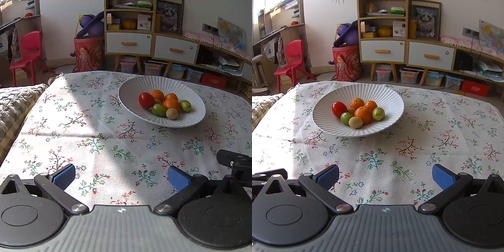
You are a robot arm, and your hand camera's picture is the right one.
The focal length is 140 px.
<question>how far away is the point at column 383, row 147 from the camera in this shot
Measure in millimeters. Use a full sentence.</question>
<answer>The point at column 383, row 147 sits 275 millimeters from the camera.</answer>
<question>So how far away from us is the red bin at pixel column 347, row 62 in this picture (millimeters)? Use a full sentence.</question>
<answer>Looking through the camera, the red bin at pixel column 347, row 62 is about 1198 millimeters away.</answer>
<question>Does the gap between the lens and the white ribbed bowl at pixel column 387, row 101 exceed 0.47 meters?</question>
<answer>No.</answer>
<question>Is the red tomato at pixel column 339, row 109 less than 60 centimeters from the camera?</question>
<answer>Yes.</answer>
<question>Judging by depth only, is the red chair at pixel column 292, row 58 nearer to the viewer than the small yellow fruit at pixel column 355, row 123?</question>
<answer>No.</answer>
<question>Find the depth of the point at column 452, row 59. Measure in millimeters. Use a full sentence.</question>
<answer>The point at column 452, row 59 appears at a camera distance of 954 millimeters.</answer>
